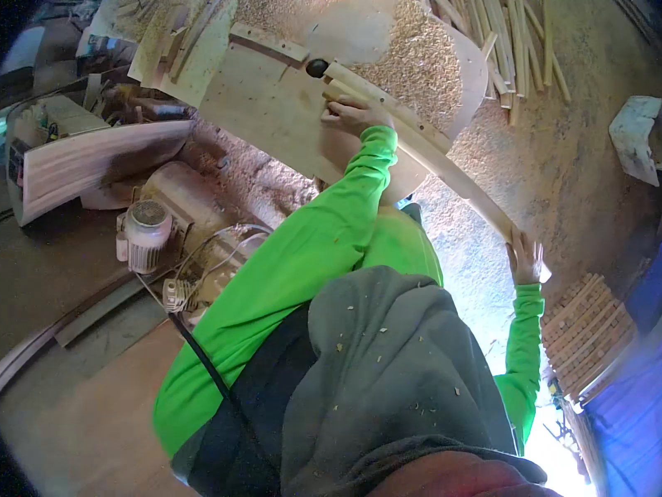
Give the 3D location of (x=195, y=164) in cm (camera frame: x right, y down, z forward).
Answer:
(-88.9, -54.7, 142.5)

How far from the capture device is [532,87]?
2.651ft

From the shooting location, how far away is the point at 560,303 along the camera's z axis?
129.2cm

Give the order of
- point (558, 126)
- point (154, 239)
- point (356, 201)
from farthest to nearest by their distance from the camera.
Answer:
point (558, 126), point (154, 239), point (356, 201)

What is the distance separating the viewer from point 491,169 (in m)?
1.103

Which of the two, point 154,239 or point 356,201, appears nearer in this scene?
point 356,201

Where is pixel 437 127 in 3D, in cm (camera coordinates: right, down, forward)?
(20.5, -23.7, 42.7)

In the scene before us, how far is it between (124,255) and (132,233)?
5.34 inches

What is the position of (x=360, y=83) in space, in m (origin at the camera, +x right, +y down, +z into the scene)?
(0.052, -0.318, 0.413)

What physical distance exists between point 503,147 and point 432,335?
1.317 metres

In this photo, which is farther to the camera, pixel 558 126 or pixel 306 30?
pixel 558 126

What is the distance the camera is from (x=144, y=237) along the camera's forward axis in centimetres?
70.7

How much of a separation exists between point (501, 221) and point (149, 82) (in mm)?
968

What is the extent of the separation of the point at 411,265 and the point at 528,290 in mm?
316

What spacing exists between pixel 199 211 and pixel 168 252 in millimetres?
213

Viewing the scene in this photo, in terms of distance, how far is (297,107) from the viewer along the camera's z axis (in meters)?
0.465

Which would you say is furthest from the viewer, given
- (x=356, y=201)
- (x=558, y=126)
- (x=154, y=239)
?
(x=558, y=126)

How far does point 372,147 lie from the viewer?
14.98 inches

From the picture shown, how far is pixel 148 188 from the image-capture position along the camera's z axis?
89.6cm

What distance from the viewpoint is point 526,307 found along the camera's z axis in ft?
1.348

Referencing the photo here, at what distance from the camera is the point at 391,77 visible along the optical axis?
401 millimetres

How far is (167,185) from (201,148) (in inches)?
23.62
